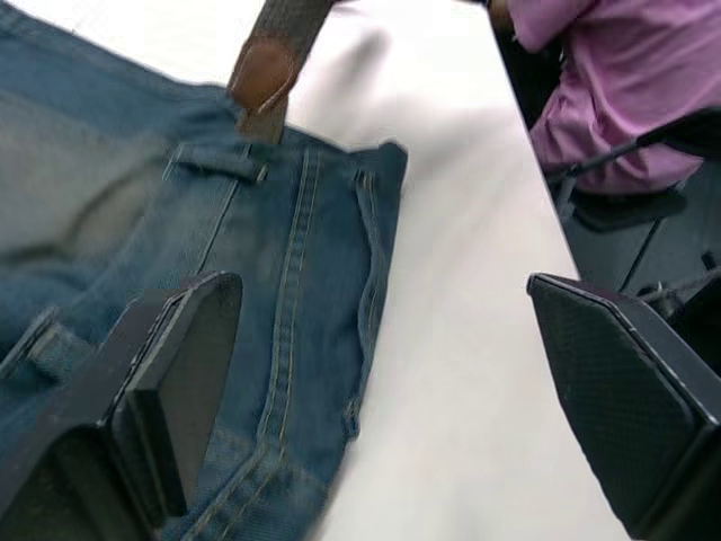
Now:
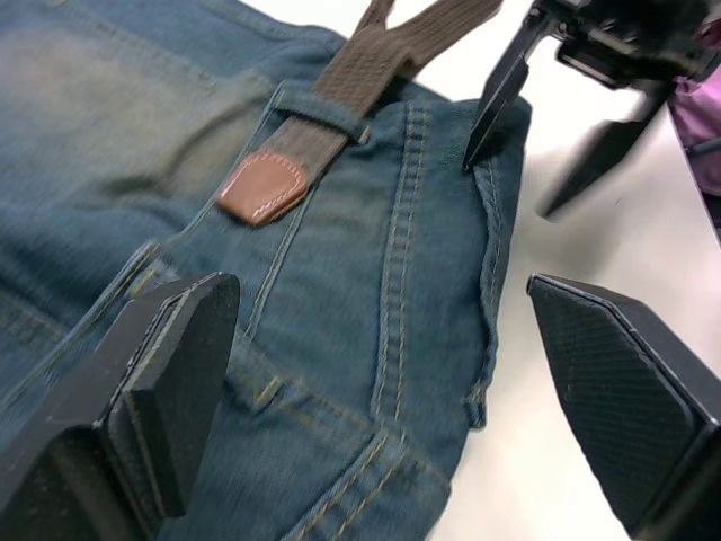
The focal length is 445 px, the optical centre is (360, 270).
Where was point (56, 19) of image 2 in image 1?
out of view
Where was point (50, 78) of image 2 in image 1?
out of view
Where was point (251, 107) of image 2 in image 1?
[148, 168]
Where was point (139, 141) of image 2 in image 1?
[38, 207]
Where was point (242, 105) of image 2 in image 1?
[140, 166]
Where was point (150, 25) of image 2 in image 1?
[47, 92]
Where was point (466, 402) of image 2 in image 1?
[343, 418]
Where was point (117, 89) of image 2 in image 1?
[15, 158]
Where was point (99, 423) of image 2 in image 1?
on the gripper
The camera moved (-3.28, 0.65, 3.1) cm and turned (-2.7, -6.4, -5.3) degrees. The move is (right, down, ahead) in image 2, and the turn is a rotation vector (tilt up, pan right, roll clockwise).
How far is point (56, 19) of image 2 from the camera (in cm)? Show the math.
Match in image 1: out of view, so can't triangulate
Estimated depth ≈ 29.8 cm
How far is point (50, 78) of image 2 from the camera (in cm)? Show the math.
Match in image 1: out of view, so can't triangulate
Estimated depth ≈ 26.6 cm
